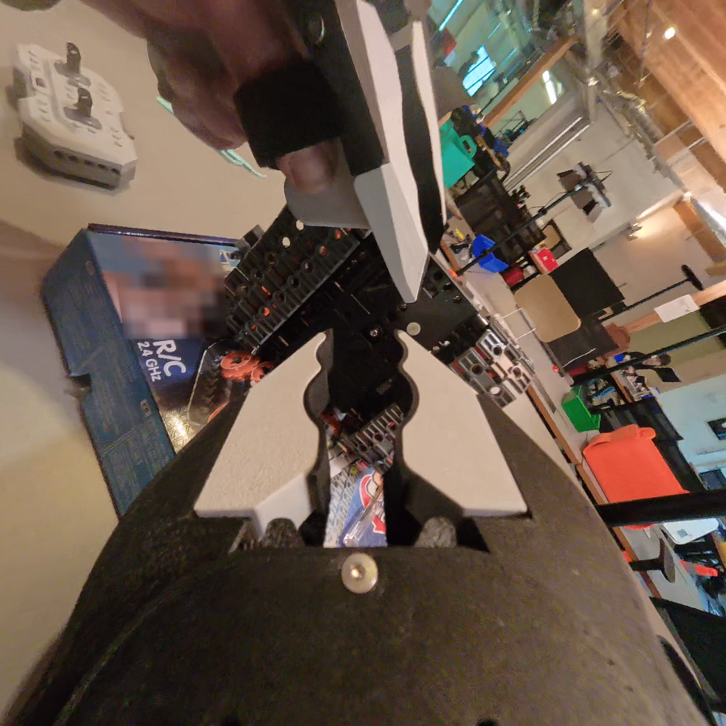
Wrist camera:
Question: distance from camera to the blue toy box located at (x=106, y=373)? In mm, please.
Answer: roughly 168mm

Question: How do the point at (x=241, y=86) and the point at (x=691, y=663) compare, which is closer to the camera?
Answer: the point at (x=241, y=86)

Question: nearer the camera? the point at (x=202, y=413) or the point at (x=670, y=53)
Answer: the point at (x=202, y=413)

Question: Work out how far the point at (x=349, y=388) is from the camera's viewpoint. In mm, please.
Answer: roughly 188mm

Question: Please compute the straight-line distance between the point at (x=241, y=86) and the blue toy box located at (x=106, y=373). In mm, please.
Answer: roughly 156mm

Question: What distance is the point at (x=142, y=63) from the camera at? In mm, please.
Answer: roughly 352mm

